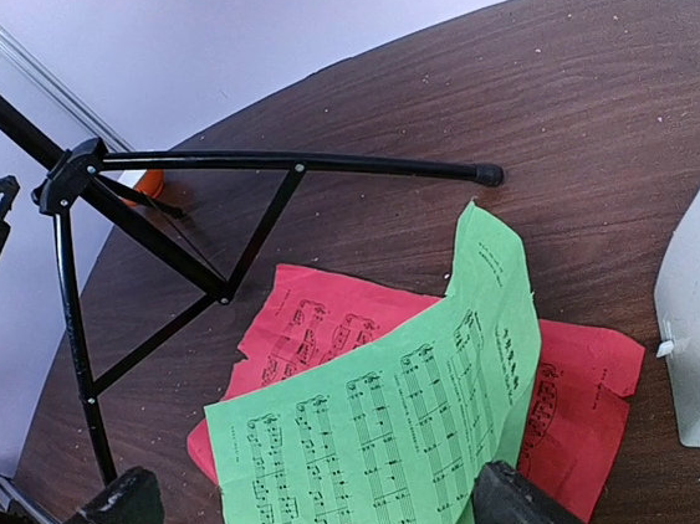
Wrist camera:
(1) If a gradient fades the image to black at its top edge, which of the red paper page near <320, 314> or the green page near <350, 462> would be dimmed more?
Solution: the red paper page
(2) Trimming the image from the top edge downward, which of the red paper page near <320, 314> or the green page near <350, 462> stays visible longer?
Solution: the green page
